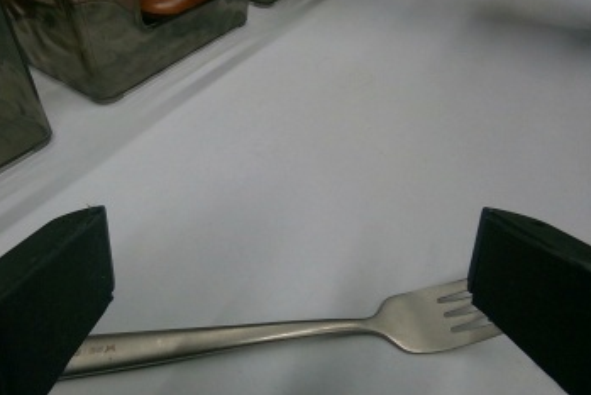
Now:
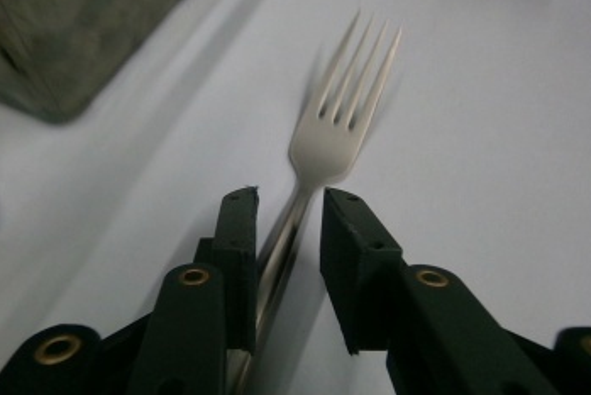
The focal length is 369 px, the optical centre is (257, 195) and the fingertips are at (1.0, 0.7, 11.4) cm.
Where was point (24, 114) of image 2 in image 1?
[84, 96]
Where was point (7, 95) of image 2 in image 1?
[77, 83]
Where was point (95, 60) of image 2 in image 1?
[131, 71]
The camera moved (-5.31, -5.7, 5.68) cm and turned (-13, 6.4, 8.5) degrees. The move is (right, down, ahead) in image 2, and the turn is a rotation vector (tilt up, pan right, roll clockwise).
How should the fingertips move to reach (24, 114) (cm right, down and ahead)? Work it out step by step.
In image 1: (84, 96)
Lens distortion: small
Corrected for the turn = (84, 96) rotated by (13, -6.4, -8.5) degrees = (-10, 24)
Disparity in y = 24 - 114 = -90 px
Pixels from centre = 24 - 195 = -171 px
Depth = (focal length * move down - pixels from centre * move ahead) / disparity = (369 * (-5.7) - (-171) * 5.68) / (-90) = (-2103.3 - (-971.28)) / (-90) = -1132.02 / (-90) = 12.6 cm
Right of the camera = (x - centre x) * depth / focal length = (24 - 257) * 12.6 / 369 = -8.0 cm
Down from the camera = (y - centre y) * depth / focal length = (114 - 195) * 12.6 / 369 = -2.8 cm
From the fingertips = (right, down, depth) - fingertips = (-8.0, -2.8, 12.6) - (1.0, 0.7, 11.4) = (-9.0, -3.5, 1.2) cm
Between the fingers? no
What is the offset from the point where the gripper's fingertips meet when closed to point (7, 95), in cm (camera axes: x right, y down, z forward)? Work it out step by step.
In image 1: (77, 83)
Lens distortion: small
Corrected for the turn = (77, 83) rotated by (13, -6.4, -8.5) degrees = (-23, 9)
Disparity in y = 9 - 95 = -86 px
Pixels from centre = 9 - 195 = -186 px
Depth = (focal length * move down - pixels from centre * move ahead) / disparity = (369 * (-5.7) - (-186) * 5.68) / (-86) = (-2103.3 - (-1056.48)) / (-86) = -1046.82 / (-86) = 12.2 cm
Right of the camera = (x - centre x) * depth / focal length = (7 - 257) * 12.2 / 369 = -8.3 cm
Down from the camera = (y - centre y) * depth / focal length = (95 - 195) * 12.2 / 369 = -3.3 cm
From the fingertips = (right, down, depth) - fingertips = (-8.3, -3.3, 12.2) - (1.0, 0.7, 11.4) = (-9.3, -4.0, 0.8) cm
Between the fingers? no
